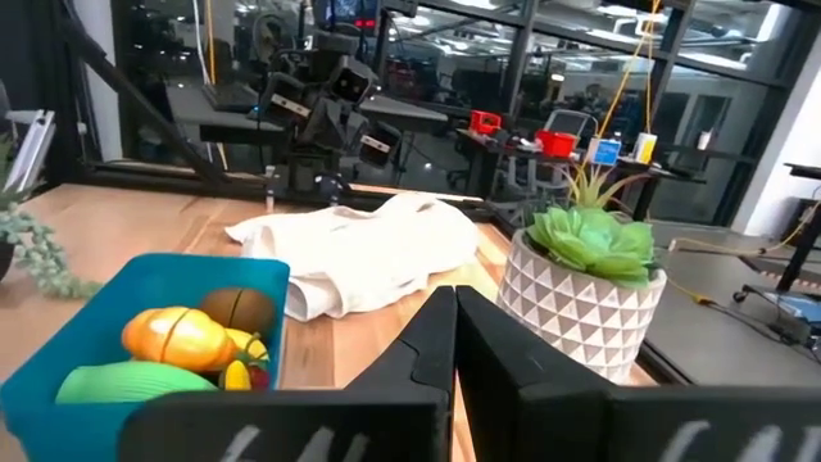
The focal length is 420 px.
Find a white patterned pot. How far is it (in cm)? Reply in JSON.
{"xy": [585, 313], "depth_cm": 31.8}
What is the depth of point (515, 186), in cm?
351.4
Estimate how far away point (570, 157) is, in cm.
248.5
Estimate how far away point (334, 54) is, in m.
0.559
